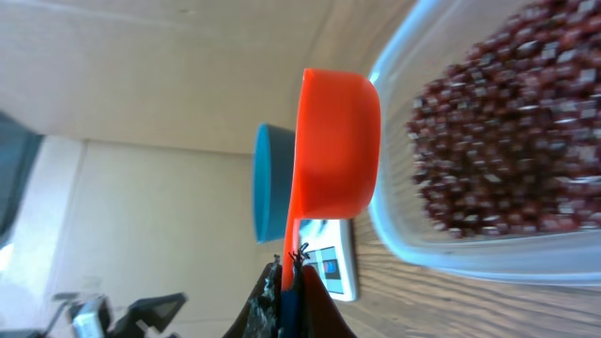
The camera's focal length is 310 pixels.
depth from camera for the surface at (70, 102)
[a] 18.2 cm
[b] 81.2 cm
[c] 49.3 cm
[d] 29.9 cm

b

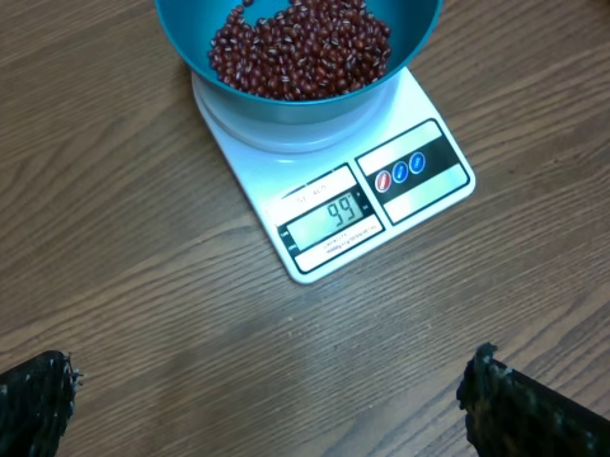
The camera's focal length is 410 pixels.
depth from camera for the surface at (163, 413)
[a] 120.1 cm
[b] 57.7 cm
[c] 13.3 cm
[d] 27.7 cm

d

